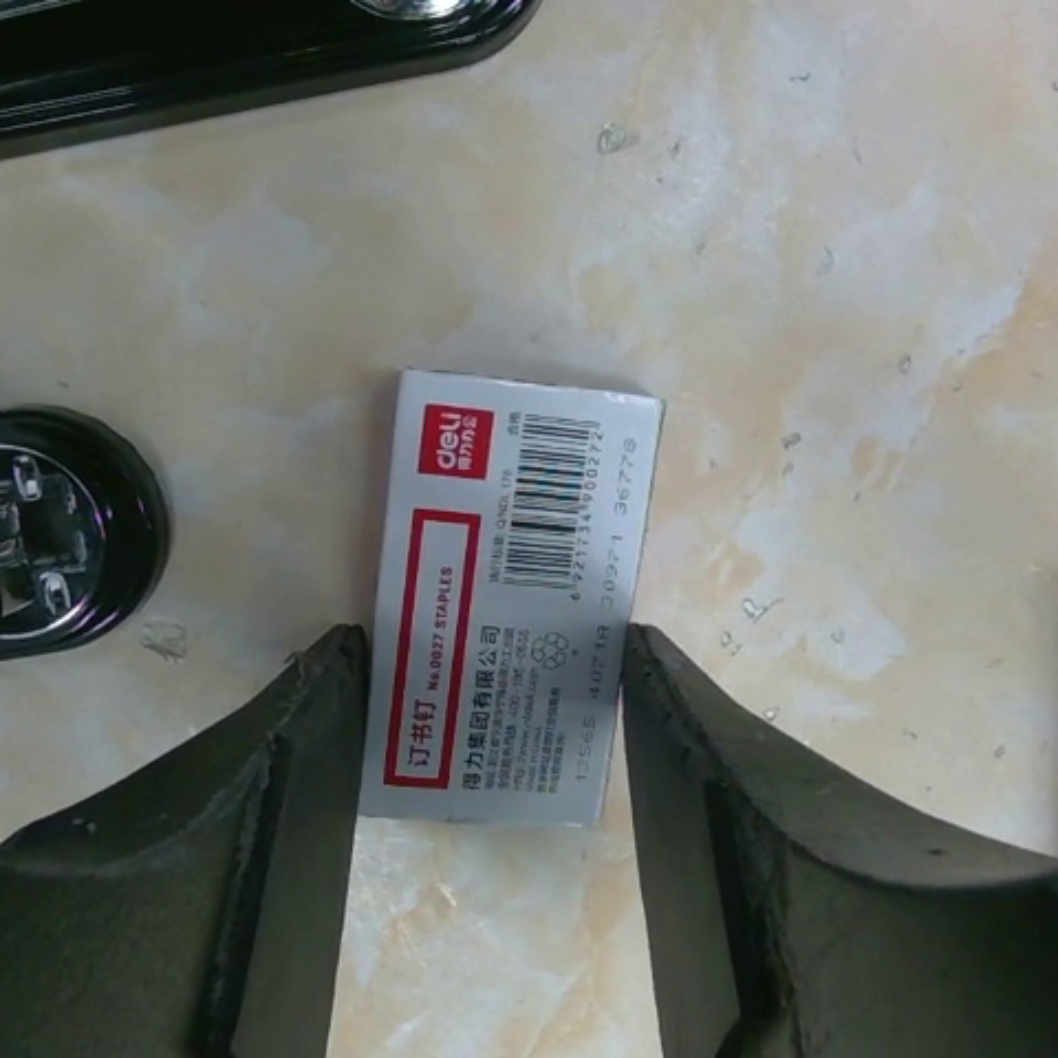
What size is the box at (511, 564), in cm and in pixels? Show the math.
Real span ≈ 6.7 cm
Endpoints: (482, 821), (532, 385)
Span in the image = √((532 − 482)² + (821 − 385)²) = 439 px
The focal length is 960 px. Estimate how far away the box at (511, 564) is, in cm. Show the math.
Depth = focal length × real span ÷ span in the image = 960 × 6.7 ÷ 439 = 14.7 cm
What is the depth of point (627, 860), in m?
0.165
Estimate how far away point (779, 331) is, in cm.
15.1
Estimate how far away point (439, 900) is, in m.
0.163
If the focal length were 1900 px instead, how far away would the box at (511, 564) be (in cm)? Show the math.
Depth = focal length × real span ÷ span in the image = 1900 × 6.7 ÷ 439 = 29.0 cm
